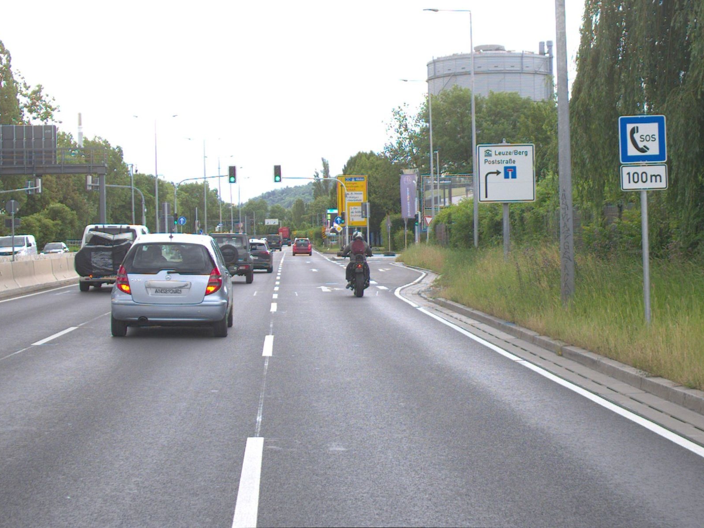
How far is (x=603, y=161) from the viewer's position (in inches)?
1078

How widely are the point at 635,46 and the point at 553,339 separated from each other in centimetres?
868

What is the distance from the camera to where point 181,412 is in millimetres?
13232

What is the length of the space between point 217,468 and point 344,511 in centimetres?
185

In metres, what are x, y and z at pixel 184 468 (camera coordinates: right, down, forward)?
(-1.13, 1.37, 10.17)

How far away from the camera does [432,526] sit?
321 inches

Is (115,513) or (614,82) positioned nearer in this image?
(115,513)

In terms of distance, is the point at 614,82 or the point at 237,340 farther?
the point at 614,82

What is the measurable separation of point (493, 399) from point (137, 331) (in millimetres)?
8965

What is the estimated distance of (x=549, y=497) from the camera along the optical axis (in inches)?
351

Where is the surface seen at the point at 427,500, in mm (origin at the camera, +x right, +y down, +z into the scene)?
(448, 1393, 8946)

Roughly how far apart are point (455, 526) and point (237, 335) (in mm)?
14384

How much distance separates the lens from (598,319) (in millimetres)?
22137

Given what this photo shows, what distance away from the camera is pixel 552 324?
21962 mm

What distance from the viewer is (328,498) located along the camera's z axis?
904cm

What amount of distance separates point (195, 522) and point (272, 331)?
16601 mm

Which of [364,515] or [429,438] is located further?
[429,438]

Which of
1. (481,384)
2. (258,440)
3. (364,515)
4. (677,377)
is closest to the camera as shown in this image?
(364,515)

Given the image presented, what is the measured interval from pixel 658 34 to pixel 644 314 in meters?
6.73

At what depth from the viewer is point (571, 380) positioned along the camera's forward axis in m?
16.3

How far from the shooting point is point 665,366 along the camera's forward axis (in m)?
15.6

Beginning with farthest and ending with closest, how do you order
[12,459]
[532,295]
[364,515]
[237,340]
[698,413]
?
[532,295]
[237,340]
[698,413]
[12,459]
[364,515]

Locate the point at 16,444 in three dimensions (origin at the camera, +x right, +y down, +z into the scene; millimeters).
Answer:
(-2470, 1323, 11130)
